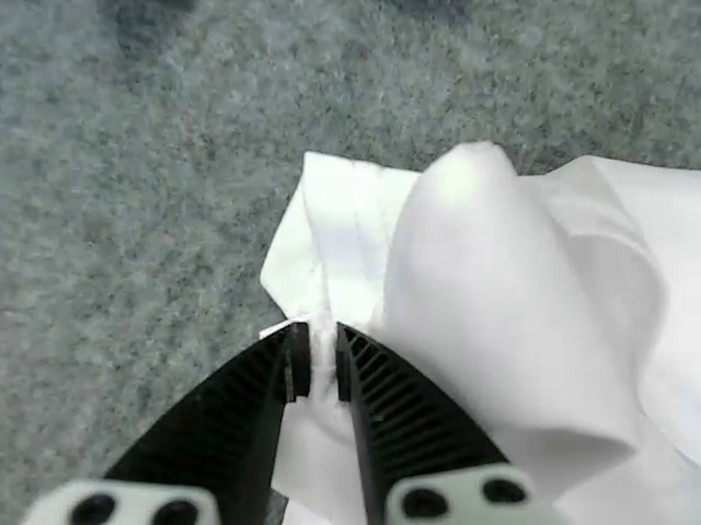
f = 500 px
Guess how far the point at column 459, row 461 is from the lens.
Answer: 8.3 centimetres
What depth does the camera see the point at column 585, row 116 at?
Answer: 15.4 centimetres
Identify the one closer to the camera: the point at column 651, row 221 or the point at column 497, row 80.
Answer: the point at column 651, row 221
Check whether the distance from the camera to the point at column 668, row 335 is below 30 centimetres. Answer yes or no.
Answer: yes
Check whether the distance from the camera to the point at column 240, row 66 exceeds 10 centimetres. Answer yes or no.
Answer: yes
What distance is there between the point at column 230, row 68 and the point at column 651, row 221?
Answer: 12.0 centimetres
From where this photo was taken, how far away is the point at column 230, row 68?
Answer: 14.2 centimetres
